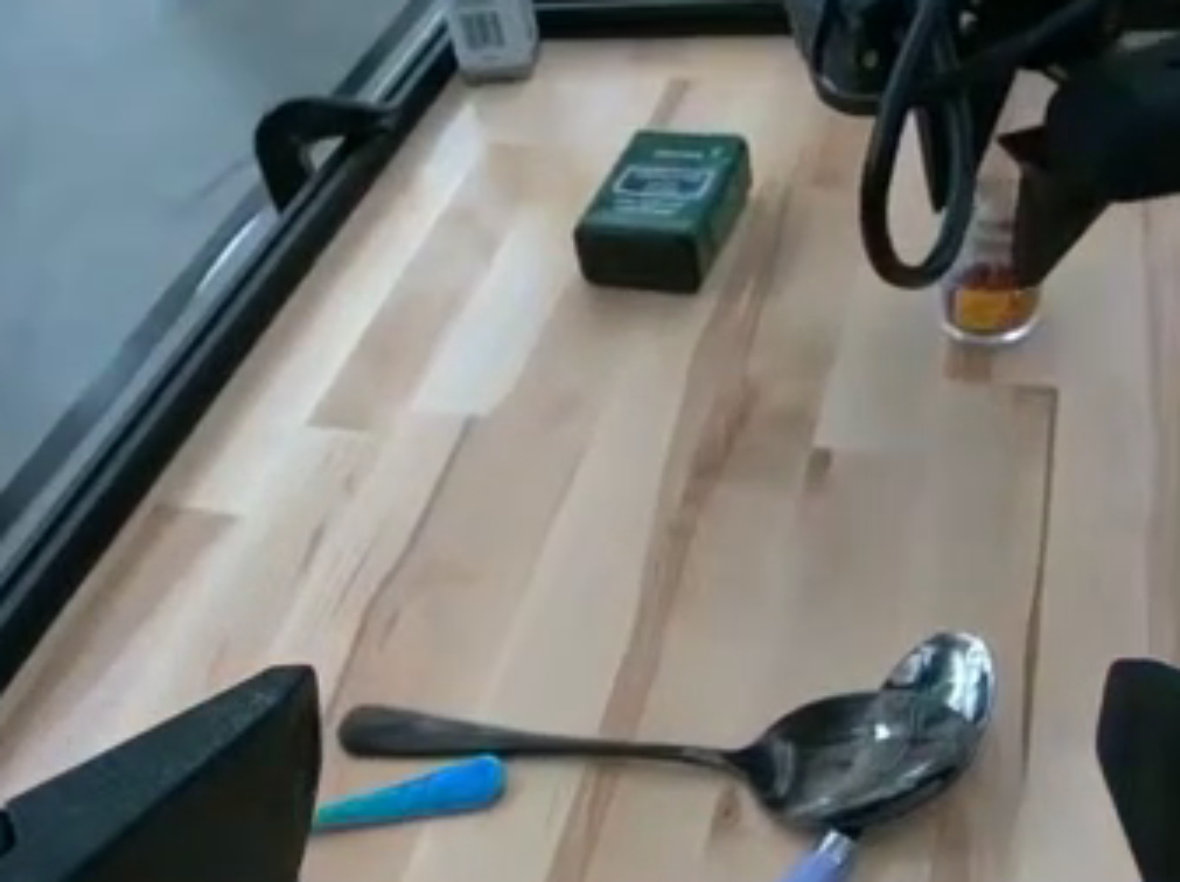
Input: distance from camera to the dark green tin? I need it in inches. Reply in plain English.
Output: That's 19.8 inches.
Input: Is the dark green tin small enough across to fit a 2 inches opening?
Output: no
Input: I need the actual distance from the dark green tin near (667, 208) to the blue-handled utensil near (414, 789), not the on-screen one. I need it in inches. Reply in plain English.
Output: approx 11.0 inches
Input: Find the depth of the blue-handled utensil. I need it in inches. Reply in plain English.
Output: Depth: 14.2 inches.
